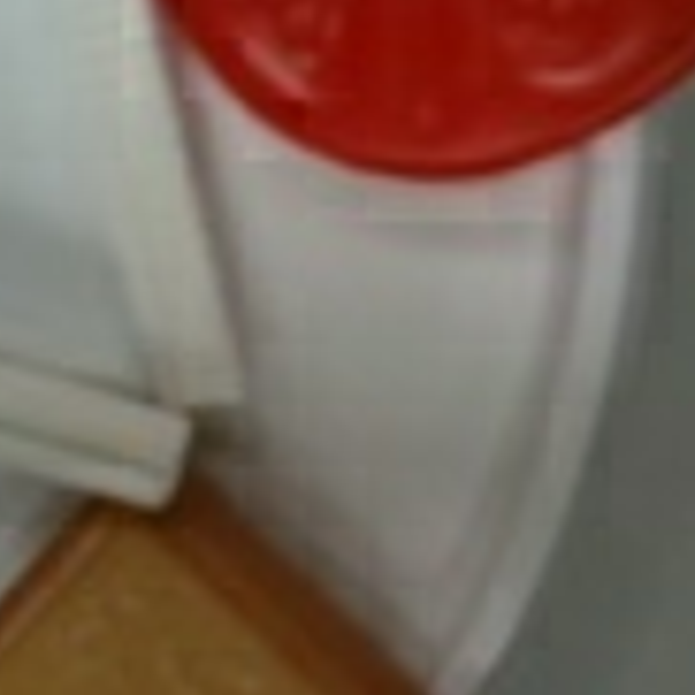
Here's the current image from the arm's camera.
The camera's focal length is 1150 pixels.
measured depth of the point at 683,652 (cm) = 18.6
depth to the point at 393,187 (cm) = 13.7
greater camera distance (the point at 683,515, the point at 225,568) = point at 683,515
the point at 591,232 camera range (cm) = 13.3
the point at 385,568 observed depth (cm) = 15.2
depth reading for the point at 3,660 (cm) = 14.6
